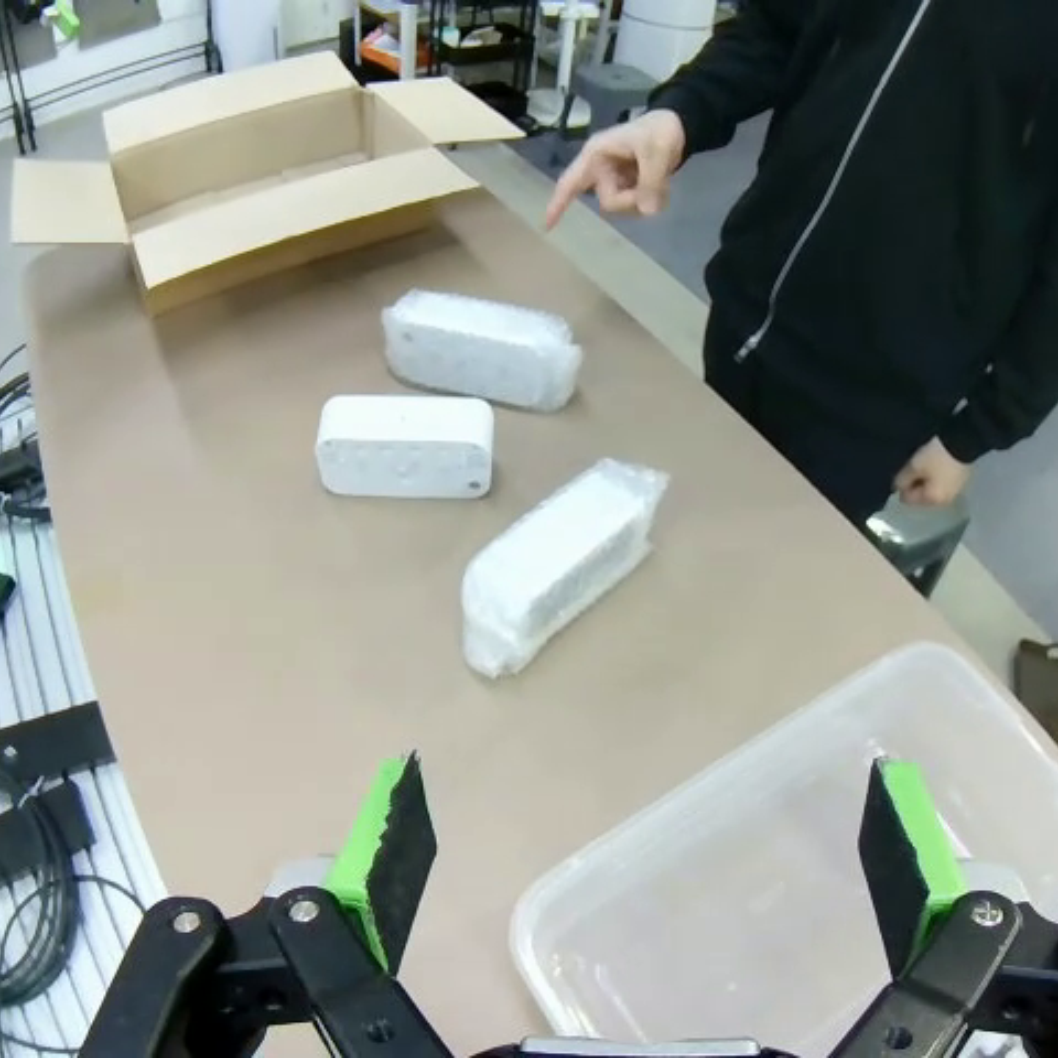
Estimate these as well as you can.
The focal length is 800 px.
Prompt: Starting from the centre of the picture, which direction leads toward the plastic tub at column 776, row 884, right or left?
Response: right

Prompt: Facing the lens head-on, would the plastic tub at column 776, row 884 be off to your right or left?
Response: left

